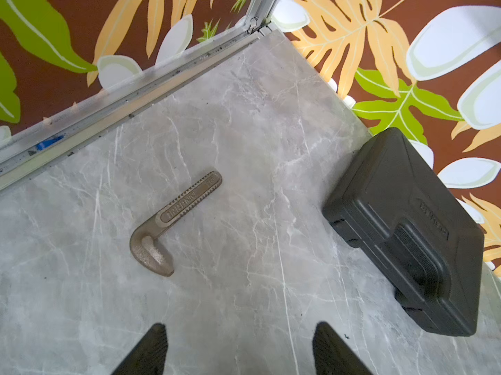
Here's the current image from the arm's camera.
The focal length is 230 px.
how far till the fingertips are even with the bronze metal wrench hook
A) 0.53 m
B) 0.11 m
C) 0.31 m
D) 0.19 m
B) 0.11 m
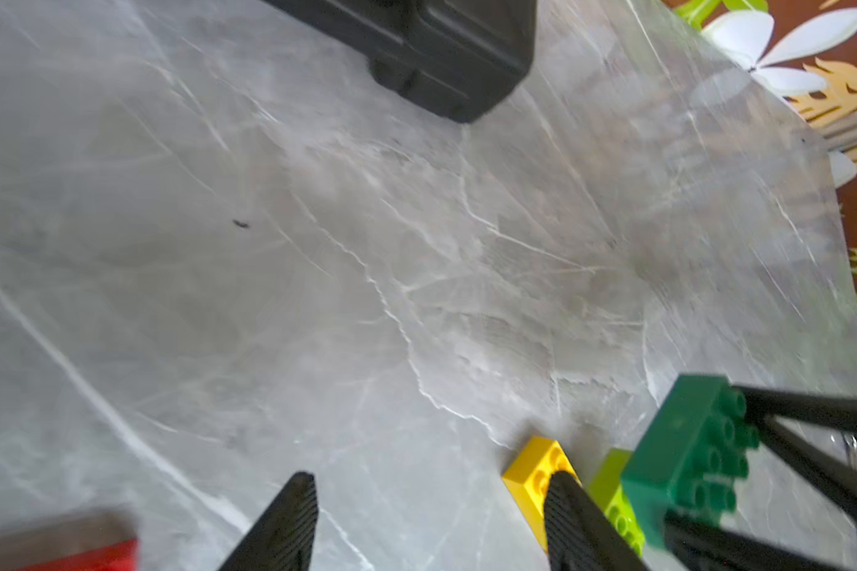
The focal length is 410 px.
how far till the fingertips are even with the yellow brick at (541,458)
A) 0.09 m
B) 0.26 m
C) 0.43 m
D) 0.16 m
A) 0.09 m
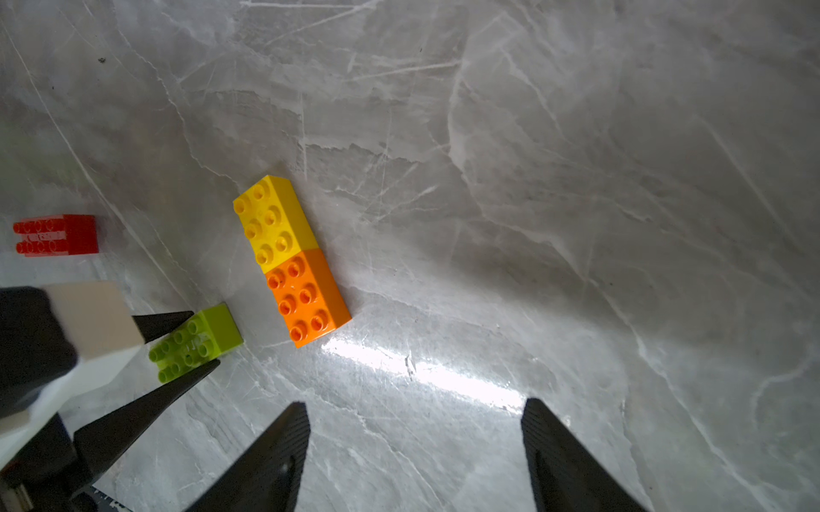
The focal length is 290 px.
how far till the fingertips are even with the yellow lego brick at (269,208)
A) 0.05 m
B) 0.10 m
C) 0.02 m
B) 0.10 m
